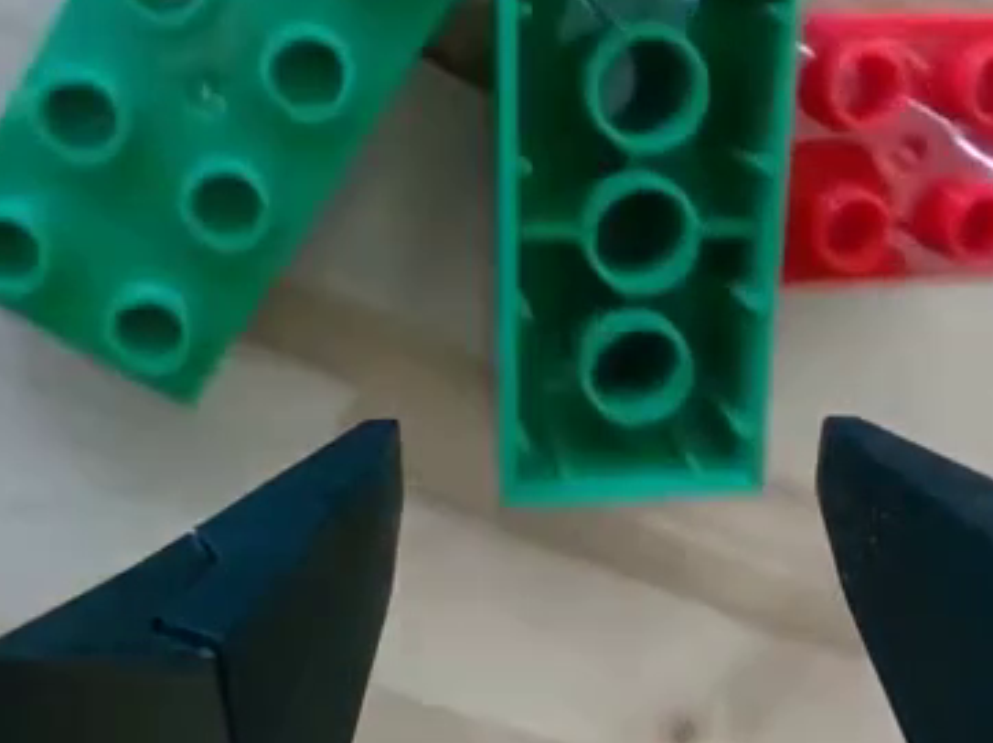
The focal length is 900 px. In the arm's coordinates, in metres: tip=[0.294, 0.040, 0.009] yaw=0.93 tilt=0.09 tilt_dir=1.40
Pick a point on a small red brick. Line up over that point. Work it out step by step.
Small red brick: pixel (914, 141)
Where the gripper would land: (637, 466)
Gap right in the picture: about 0.032 m
Gap up in the picture: about 0.039 m
Picture right, in the arm's axes = (cos(yaw), sin(yaw)) = (cos(0.93), sin(0.93)) = (0.598, 0.802)
Picture up, in the arm's axes = (-sin(yaw), cos(yaw)) = (-0.802, 0.598)
Move = gap right * picture right + gap up * picture up = 0.032 * (0.598, 0.802) + 0.039 * (-0.802, 0.598) = (-0.012, 0.049) m
Target = tip + move = (0.294, 0.040) + (-0.012, 0.049) = (0.282, 0.089) m
Length of the move = sqrt((-0.012)^2 + 0.049^2) = 0.050 m
Lined up already (within 0.02 m)? 0.050 >= 0.02, so no
